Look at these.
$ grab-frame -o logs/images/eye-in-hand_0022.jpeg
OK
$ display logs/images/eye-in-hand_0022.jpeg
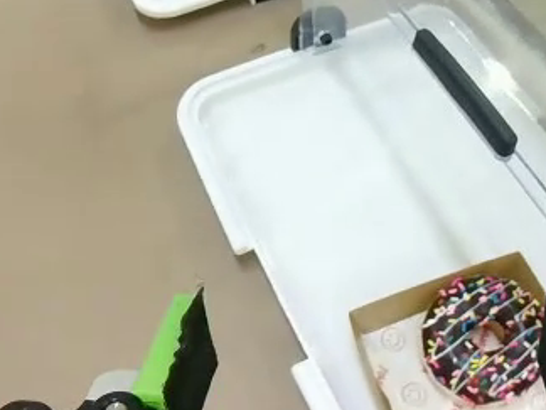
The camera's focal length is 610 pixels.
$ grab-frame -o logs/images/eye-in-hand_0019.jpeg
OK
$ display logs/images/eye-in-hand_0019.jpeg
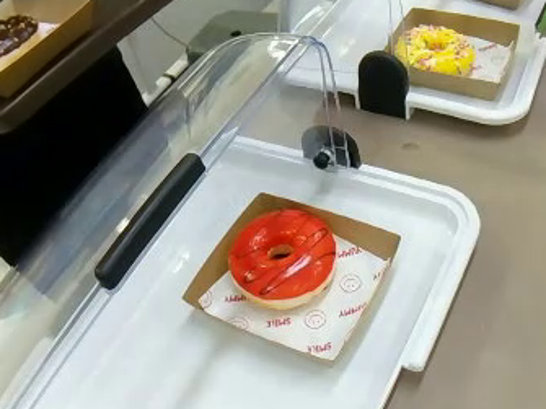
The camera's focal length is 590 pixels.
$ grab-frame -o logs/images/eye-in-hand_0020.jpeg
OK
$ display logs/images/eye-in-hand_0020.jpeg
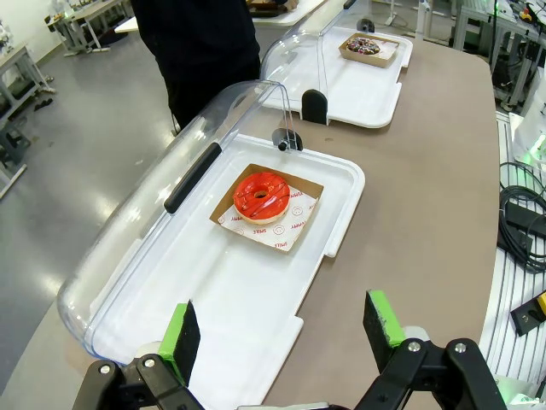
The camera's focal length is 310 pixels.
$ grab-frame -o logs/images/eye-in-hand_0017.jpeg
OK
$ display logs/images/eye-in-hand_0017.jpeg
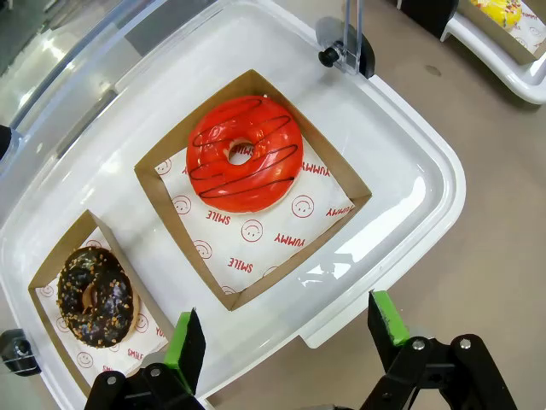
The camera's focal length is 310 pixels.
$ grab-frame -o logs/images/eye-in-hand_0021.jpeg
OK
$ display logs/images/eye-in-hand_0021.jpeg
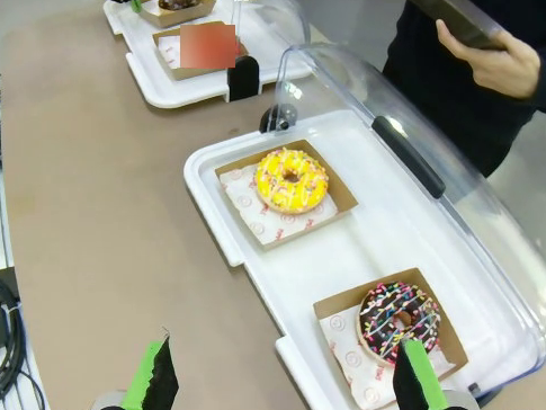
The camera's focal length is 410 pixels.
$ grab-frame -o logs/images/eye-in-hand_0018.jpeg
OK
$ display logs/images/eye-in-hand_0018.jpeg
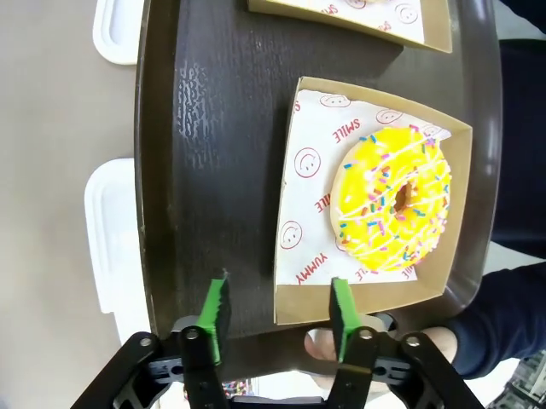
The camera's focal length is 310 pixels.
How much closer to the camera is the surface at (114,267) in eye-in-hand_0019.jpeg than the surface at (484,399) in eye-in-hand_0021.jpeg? 2.7 inches
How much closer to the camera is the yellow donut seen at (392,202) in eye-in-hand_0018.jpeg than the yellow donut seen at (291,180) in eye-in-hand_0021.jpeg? 14.0 inches
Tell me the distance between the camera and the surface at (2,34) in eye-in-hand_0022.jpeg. 26.0 inches
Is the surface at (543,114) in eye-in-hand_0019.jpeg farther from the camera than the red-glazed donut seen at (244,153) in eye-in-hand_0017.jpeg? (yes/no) yes
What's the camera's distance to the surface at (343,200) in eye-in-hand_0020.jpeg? 19.4 inches
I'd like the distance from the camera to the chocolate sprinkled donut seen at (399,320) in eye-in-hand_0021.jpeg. 16.2 inches
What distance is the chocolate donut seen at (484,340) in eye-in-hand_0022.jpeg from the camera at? 15.8 inches
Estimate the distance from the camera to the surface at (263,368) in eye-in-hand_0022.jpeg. 17.7 inches
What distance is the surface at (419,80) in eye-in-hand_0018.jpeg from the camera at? 7.7 inches
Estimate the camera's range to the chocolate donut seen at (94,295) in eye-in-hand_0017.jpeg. 9.2 inches
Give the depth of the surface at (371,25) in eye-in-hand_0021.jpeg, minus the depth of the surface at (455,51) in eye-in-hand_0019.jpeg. 81.8 inches
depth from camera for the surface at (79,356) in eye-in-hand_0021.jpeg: 15.4 inches
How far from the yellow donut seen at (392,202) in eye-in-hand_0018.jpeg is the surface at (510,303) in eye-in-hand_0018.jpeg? 9.4 inches
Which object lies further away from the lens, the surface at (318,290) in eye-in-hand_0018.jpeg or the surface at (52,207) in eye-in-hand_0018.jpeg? the surface at (52,207) in eye-in-hand_0018.jpeg
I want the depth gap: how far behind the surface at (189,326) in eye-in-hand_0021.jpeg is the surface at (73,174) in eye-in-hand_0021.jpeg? 4.3 inches
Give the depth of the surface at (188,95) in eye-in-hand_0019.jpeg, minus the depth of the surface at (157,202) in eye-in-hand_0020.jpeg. 4.4 inches
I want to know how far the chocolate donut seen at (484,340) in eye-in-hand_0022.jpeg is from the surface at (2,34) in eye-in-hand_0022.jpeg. 24.0 inches
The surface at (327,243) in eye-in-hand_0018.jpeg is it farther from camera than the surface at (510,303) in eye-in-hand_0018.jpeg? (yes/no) no
